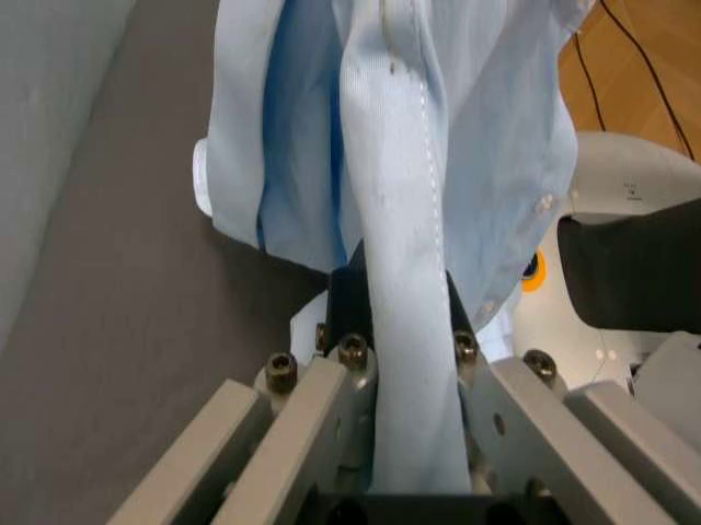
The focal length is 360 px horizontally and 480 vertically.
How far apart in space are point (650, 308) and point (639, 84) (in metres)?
0.821

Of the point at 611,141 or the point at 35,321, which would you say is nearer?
the point at 35,321

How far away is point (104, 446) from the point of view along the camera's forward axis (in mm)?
372

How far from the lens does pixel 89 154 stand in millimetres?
498

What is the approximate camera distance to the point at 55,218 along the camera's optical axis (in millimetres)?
462

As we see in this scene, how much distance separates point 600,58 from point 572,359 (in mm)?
954

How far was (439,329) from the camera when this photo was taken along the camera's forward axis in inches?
3.93

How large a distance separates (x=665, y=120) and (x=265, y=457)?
4.542ft

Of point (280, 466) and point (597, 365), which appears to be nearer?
point (280, 466)

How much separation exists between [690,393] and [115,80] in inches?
34.98

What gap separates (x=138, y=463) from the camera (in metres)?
0.368

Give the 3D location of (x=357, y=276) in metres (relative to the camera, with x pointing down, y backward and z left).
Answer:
(0.004, -0.127, -0.004)

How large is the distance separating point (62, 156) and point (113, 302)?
0.189 metres

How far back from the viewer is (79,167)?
490 mm

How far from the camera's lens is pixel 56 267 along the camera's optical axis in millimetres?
439

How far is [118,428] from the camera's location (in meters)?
0.379

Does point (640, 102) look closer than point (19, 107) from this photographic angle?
No

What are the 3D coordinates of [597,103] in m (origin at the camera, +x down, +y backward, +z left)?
(-0.351, -1.042, -0.741)

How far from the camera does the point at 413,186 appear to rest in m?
0.101

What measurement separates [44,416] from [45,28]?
0.365 metres

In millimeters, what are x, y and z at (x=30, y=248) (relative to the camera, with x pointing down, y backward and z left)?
(-12, -436, 393)

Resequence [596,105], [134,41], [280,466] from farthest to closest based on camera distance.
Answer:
[596,105] → [134,41] → [280,466]

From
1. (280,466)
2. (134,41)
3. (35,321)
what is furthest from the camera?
(134,41)
